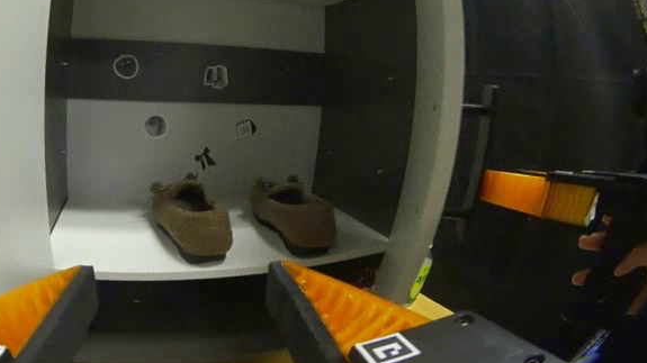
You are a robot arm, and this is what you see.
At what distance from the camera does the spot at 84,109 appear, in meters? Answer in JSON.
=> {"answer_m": 0.495}
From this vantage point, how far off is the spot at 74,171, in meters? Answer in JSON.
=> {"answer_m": 0.518}
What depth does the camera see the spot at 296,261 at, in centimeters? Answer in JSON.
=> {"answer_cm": 46.3}
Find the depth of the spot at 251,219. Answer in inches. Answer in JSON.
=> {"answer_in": 22.8}
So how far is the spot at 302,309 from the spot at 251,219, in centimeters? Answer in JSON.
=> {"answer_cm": 46.9}
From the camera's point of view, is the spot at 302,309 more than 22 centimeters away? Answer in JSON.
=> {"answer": false}
